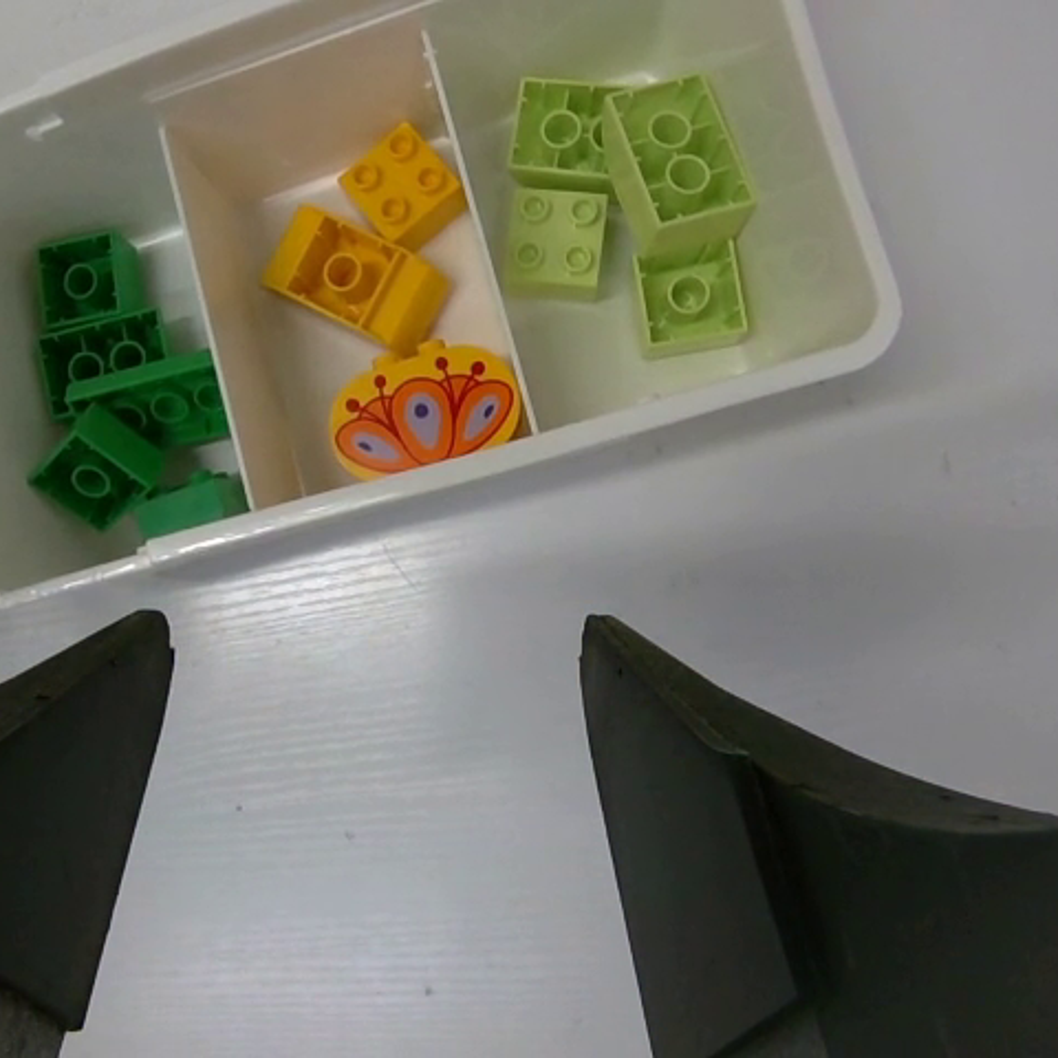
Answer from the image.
A grasp on the dark green lego seen at (104, 468) requires a jaw opening of about thirty-two millimetres.
The camera sees the dark green lego seen at (104, 468) at a depth of two hundred ninety-three millimetres.
